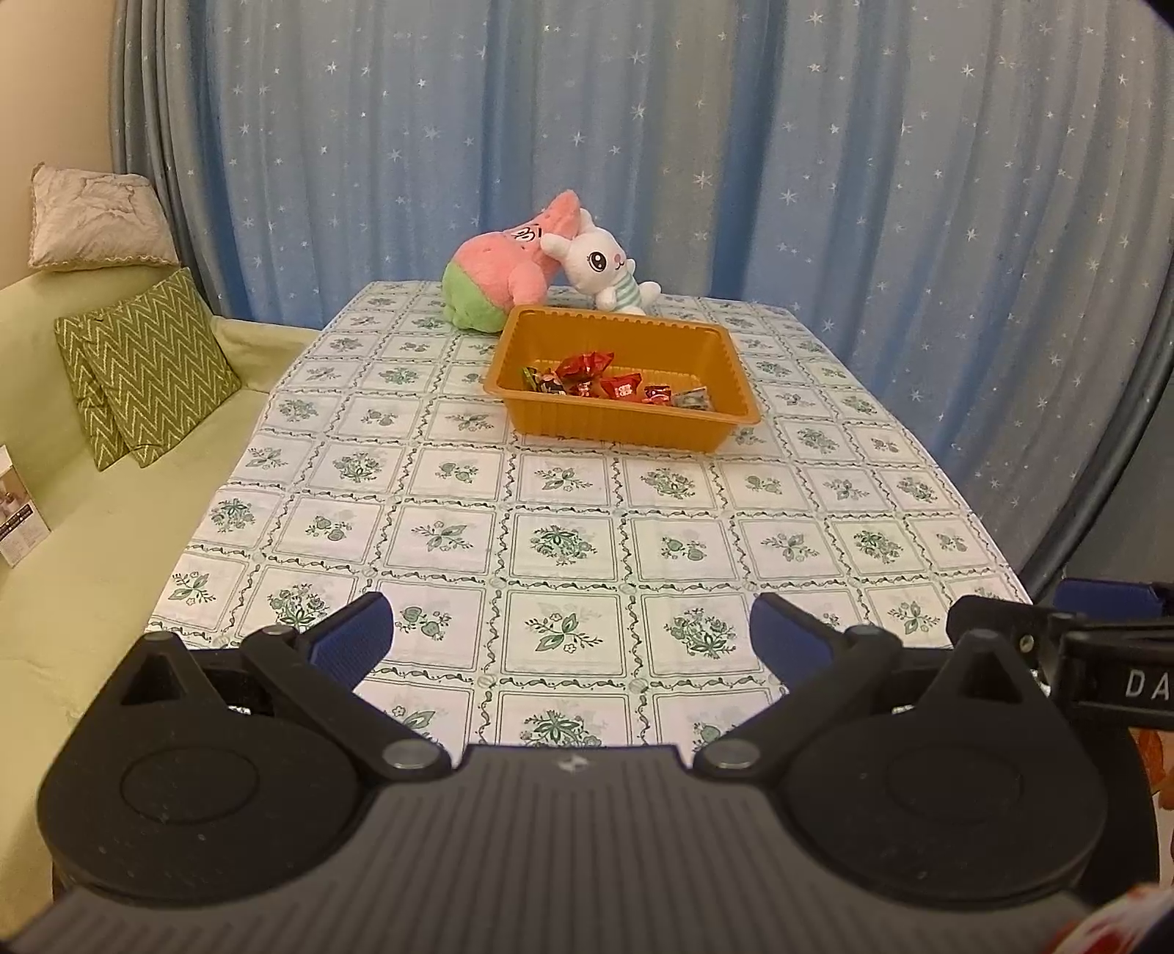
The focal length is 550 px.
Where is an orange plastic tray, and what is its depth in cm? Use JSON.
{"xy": [703, 430], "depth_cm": 53.3}
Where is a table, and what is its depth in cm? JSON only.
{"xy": [558, 528], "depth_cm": 45.9}
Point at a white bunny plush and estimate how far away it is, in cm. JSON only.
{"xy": [605, 266], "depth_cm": 72.9}
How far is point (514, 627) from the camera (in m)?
0.374
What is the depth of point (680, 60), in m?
0.727
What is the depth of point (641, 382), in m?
0.607
